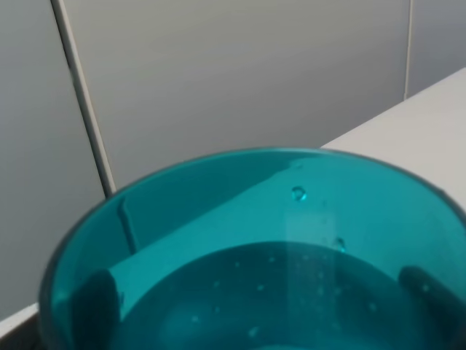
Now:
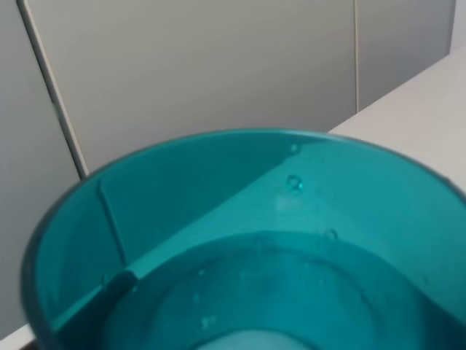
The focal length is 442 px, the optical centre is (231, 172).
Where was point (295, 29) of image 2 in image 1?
out of view
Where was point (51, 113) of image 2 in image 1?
[62, 61]
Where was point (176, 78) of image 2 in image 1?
[211, 34]
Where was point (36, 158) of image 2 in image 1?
[42, 116]
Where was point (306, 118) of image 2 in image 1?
[351, 98]
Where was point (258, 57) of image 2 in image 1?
[305, 18]
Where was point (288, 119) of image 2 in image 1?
[332, 98]
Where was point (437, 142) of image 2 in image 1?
out of view
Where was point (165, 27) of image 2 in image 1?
out of view
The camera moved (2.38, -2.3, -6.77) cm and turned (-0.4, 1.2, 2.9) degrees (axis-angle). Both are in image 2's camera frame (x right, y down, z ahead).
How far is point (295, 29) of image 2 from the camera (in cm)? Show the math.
Same point in image 1: out of view, so can't triangulate
Depth by eye ~ 48.9 cm
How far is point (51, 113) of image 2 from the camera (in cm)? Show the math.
Same point in image 1: (62, 61)
Lens distortion: small
With the camera's turn undone = (62, 61) rotated by (0.4, -1.2, -2.9) degrees = (45, 66)
Parallax in y = 66 - 113 = -47 px
Pixels from centre = 66 - 172 = -106 px
Depth = (focal length * move down - pixels from centre * move ahead) / parallax = (442 * (-2.3) - (-106) * (-6.77)) / (-47) = (-1016.6 - 717.62) / (-47) = -1734.22 / (-47) = 36.9 cm
